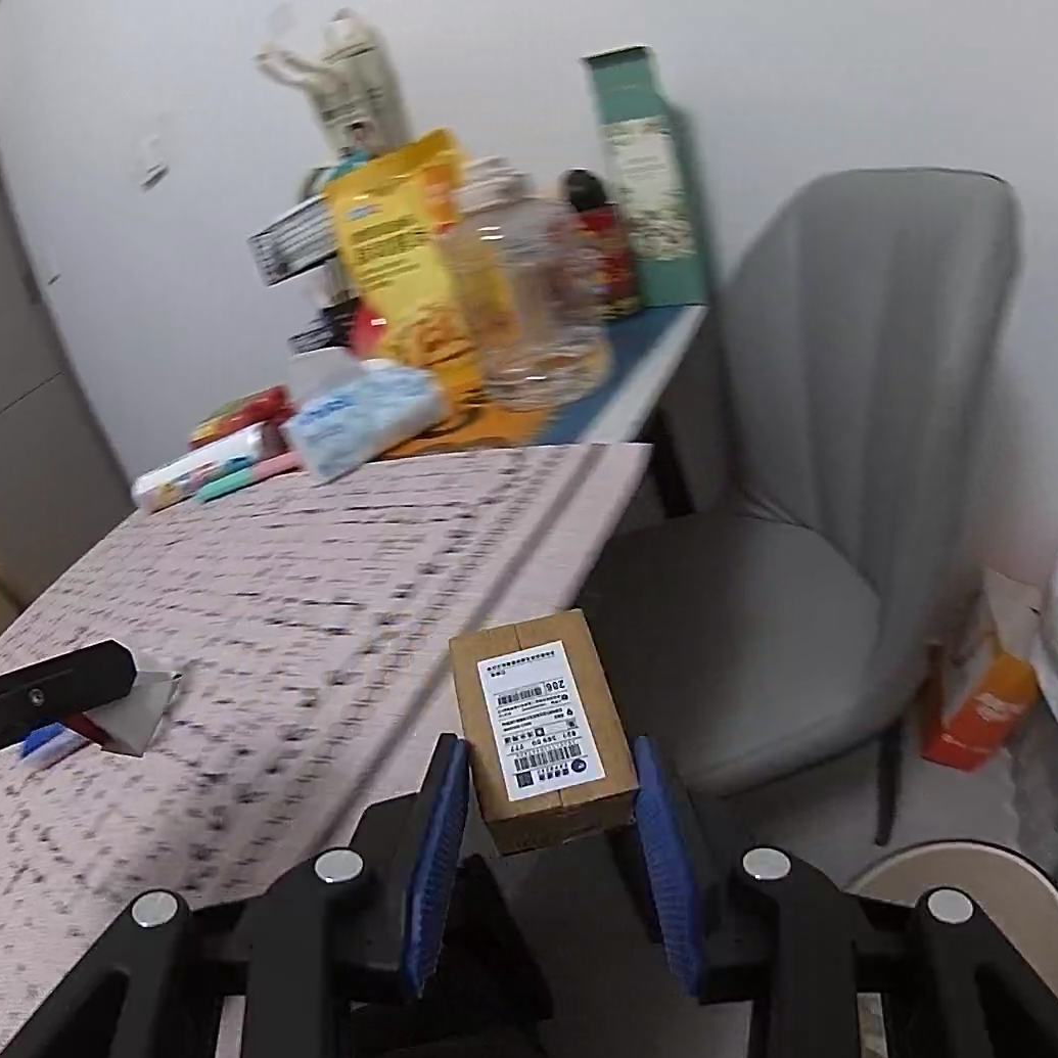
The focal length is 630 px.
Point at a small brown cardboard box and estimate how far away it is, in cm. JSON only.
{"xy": [555, 773], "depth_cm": 11.4}
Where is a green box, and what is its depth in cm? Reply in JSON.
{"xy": [640, 127], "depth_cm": 60.3}
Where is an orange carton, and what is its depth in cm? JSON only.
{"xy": [981, 690], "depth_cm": 74.9}
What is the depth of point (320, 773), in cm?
25.3
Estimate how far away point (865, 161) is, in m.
0.573
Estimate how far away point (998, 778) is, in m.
0.815
